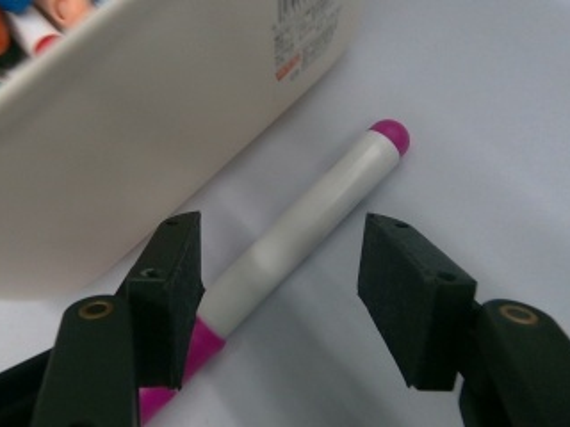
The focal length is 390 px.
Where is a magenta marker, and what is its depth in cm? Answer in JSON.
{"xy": [260, 269], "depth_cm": 11.7}
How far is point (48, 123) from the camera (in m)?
0.066
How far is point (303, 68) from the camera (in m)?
0.120
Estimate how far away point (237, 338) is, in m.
0.124
